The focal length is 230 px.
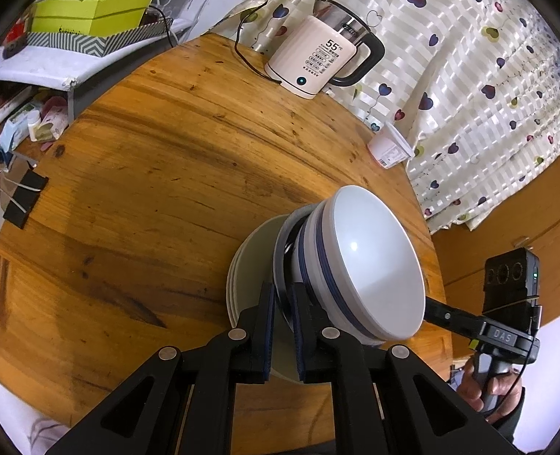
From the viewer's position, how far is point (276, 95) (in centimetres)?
38.3

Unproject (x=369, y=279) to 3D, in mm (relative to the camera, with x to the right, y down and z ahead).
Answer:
(72, 41, 169)

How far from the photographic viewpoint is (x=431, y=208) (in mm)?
989

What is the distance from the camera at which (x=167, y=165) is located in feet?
0.621

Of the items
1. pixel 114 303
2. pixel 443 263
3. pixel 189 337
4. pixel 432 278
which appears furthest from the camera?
pixel 443 263

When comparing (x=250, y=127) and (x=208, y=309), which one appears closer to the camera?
(x=208, y=309)

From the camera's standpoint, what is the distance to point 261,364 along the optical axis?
0.067m

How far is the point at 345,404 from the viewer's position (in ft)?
0.143

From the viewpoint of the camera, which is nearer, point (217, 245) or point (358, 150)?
point (217, 245)

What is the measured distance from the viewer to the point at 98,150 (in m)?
0.150

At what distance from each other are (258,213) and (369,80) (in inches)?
25.64

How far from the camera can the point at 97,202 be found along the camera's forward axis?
0.448 ft

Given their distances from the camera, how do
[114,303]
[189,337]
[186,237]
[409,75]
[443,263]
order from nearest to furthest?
[114,303] < [189,337] < [186,237] < [409,75] < [443,263]

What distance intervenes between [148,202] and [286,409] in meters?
0.209

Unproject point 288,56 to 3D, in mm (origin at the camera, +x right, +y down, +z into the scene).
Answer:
(19, -363, 378)

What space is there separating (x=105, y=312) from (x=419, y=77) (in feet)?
2.970

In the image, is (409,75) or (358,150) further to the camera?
(409,75)

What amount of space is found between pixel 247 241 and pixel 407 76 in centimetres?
76.5

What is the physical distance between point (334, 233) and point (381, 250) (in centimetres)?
8.7

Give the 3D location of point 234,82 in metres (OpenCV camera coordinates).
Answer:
(-0.078, -0.248, 0.324)

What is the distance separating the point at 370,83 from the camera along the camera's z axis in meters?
0.579

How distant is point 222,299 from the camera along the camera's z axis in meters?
0.166

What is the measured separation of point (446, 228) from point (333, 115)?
0.958 metres
